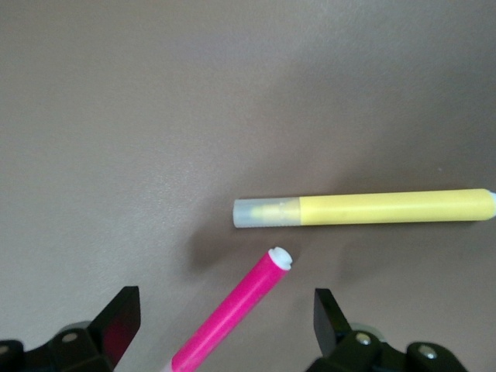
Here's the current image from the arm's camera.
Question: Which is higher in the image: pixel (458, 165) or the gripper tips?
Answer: pixel (458, 165)

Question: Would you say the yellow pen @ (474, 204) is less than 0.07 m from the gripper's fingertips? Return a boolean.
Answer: false

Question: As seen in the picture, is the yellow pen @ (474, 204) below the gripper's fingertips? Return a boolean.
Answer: false

